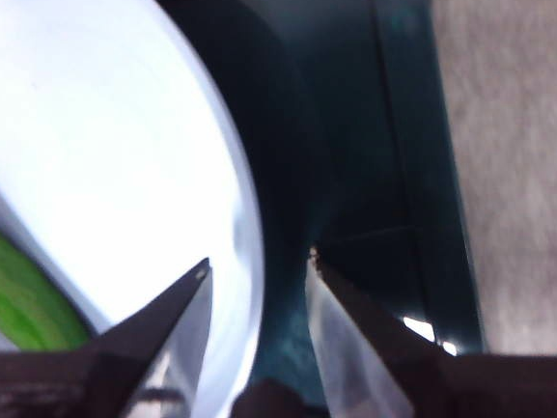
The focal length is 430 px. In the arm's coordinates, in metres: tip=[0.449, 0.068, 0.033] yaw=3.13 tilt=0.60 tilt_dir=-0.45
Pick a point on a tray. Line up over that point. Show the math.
Tray: pixel (370, 148)
Going straight down, the gripper lands at: (274, 261)
Gap right in the picture ≈ 0.029 m
Gap up in the picture ≈ 0.038 m
Picture right, in the arm's axes = (cos(yaw), sin(yaw)) = (cos(3.13), sin(3.13)) = (-1.000, 0.012)
Picture up, in the arm's axes = (-sin(yaw), cos(yaw)) = (-0.012, -1.000)
Move = gap right × picture right + gap up × picture up = 0.029 × (-1.000, 0.012) + 0.038 × (-0.012, -1.000) = (-0.029, -0.038) m
Target = tip + move = (0.449, 0.068) + (-0.029, -0.038) = (0.420, 0.030) m
Length of the move = √((-0.029)² + (-0.038)²) = 0.048 m
Lined up to begin with (within 0.02 m)? 0.048 ≥ 0.02, so no
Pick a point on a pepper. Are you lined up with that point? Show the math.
Pepper: pixel (2, 288)
Going straight down, the gripper lands at: (274, 261)
Gap right in the picture ≈ -0.121 m
Gap up in the picture ≈ -0.027 m
Picture right, in the arm's axes = (cos(yaw), sin(yaw)) = (cos(3.13), sin(3.13)) = (-1.000, 0.012)
Picture up, in the arm's axes = (-sin(yaw), cos(yaw)) = (-0.012, -1.000)
Move = gap right × picture right + gap up × picture up = -0.121 × (-1.000, 0.012) + (-0.027) × (-0.012, -1.000) = (0.121, 0.026) m
Target = tip + move = (0.449, 0.068) + (0.121, 0.026) = (0.570, 0.094) m
Length of the move = √(0.121² + 0.026²) = 0.124 m
Lined up (within 0.02 m)? 0.124 ≥ 0.02, so no
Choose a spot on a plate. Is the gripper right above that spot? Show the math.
Plate: pixel (90, 148)
Going straight down, the gripper lands at: (274, 261)
Gap right in the picture ≈ -0.082 m
Gap up in the picture ≈ 0.034 m
Picture right, in the arm's axes = (cos(yaw), sin(yaw)) = (cos(3.13), sin(3.13)) = (-1.000, 0.012)
Picture up, in the arm's axes = (-sin(yaw), cos(yaw)) = (-0.012, -1.000)
Move = gap right × picture right + gap up × picture up = -0.082 × (-1.000, 0.012) + 0.034 × (-0.012, -1.000) = (0.082, -0.035) m
Target = tip + move = (0.449, 0.068) + (0.082, -0.035) = (0.531, 0.033) m
Length of the move = √(0.082² + (-0.035)²) = 0.089 m
Lined up (within 0.02 m)? 0.089 ≥ 0.02, so no
